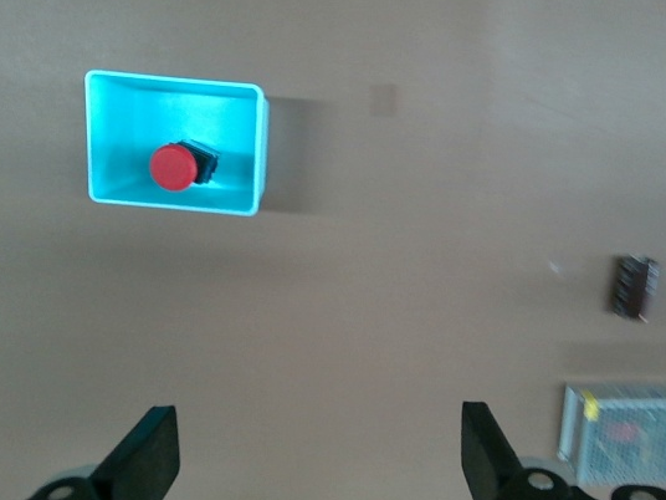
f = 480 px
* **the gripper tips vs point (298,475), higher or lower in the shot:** higher
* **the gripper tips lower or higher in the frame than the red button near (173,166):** lower
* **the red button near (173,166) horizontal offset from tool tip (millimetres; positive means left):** 138
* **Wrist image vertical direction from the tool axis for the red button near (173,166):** up
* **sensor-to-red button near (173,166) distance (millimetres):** 395
